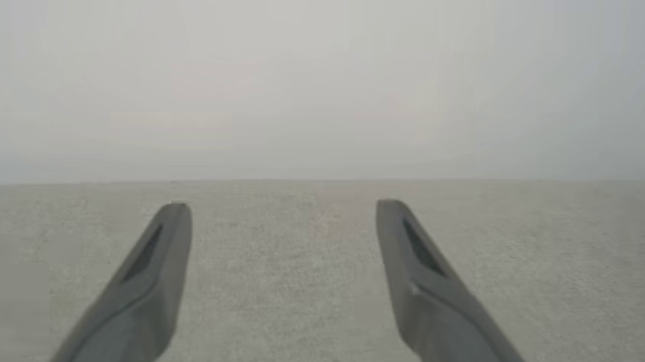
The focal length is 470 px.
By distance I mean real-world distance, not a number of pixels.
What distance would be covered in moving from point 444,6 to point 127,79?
36.3 centimetres

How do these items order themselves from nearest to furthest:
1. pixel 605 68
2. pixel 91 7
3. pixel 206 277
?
pixel 206 277, pixel 91 7, pixel 605 68

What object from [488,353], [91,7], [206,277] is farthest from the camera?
[91,7]

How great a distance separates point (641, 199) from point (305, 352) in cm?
31.5

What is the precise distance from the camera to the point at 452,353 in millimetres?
66

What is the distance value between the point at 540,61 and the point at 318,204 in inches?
15.86

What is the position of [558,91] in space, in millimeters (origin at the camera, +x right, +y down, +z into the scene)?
(311, -119, 625)

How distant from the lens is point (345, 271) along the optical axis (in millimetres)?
294

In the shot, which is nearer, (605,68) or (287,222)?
(287,222)

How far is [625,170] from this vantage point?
28.87 inches

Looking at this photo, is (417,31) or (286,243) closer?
(286,243)

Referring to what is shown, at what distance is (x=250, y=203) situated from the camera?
35.2cm

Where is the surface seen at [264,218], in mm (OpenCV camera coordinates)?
(-42, 26, 337)

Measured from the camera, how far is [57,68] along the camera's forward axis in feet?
1.519

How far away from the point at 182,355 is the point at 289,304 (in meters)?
0.063

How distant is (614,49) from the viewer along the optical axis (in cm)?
60.7

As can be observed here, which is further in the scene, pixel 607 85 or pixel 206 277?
pixel 607 85

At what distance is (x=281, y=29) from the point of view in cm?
49.5

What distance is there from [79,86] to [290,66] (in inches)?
9.13

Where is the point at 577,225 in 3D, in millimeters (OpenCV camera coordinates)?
(185, 32, 354)

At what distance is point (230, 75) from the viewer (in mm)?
510

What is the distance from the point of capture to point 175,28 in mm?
468

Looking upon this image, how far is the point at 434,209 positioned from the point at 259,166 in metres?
0.276
